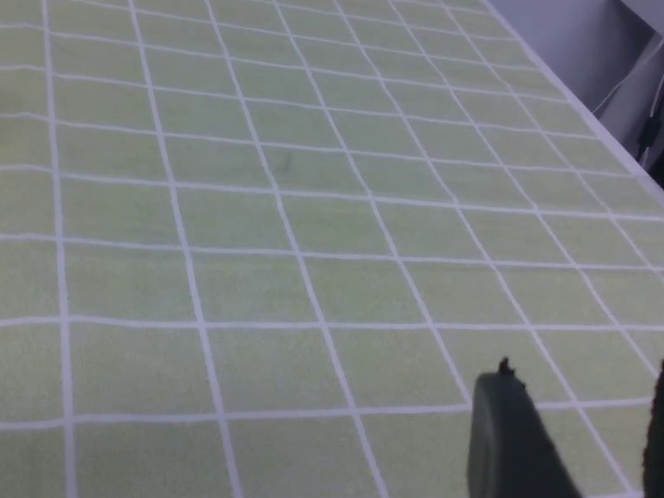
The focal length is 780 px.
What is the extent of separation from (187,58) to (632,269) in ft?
0.802

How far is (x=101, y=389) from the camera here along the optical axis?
0.242 metres

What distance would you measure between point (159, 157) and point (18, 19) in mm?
123

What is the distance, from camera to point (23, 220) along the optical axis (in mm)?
285

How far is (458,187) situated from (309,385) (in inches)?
6.31

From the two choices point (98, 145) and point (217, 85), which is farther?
point (217, 85)

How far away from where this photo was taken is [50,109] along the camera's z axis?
0.340 metres

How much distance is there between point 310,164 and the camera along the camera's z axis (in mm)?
367

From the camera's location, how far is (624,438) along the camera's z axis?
0.296 meters

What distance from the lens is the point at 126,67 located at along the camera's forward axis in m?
0.383

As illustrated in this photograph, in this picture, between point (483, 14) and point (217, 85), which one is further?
point (483, 14)

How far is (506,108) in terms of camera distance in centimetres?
46.5

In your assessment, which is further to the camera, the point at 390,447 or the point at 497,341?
the point at 497,341

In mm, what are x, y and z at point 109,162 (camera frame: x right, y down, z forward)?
(-94, -37, 325)

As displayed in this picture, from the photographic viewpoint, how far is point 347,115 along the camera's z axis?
0.409 meters

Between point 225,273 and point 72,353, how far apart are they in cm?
6.9

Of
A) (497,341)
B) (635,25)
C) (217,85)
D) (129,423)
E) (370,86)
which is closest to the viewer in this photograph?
(129,423)

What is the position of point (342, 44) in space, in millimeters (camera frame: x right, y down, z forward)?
(6, -123, 470)

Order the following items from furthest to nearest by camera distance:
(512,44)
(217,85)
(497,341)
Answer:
1. (512,44)
2. (217,85)
3. (497,341)

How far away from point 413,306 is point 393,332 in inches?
0.76

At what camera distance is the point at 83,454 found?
0.735ft

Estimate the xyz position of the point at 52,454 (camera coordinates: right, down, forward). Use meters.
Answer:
(-0.080, 0.059, 0.221)

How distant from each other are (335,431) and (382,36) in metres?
0.305
